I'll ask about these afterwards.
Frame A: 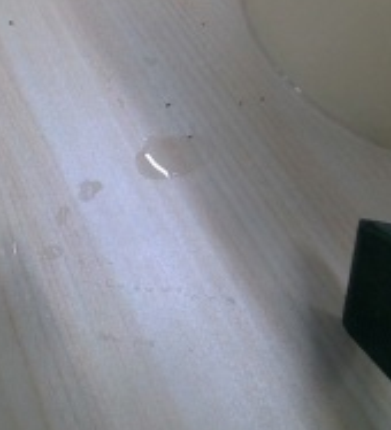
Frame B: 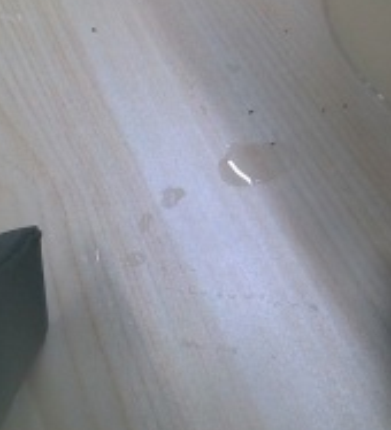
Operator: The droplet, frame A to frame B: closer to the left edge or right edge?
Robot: right edge
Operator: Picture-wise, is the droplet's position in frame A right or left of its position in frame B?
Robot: left
